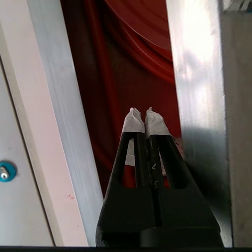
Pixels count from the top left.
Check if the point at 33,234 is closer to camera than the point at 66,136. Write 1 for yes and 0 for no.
0
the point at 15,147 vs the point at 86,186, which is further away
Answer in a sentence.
Of the point at 15,147 and the point at 86,186, the more distant from the viewpoint is the point at 15,147.
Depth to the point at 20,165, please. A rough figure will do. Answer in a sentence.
The depth at the point at 20,165 is 50 cm.
